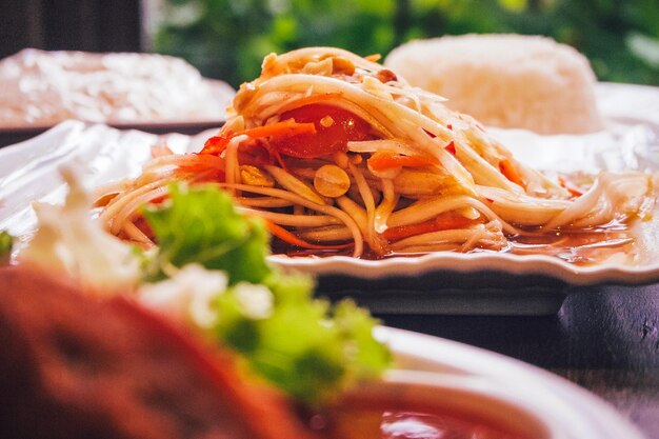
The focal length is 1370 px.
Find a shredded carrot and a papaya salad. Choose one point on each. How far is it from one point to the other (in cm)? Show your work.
Shredded carrot: at (426, 226), depth ≈ 48.4 cm
Papaya salad: at (379, 174), depth ≈ 48.8 cm
Difference across the image ≈ 2.5 cm
Depth difference = 48.8 - 48.4 = 0.4 cm
Straight-line distance = √(difference across the image² + depth difference²) = √(2.5² + 0.4²) = 2.5 cm
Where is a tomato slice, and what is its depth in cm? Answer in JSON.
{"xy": [324, 134], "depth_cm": 48.8}
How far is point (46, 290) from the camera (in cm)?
26.8
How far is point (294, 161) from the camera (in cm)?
49.9
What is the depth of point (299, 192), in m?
0.49
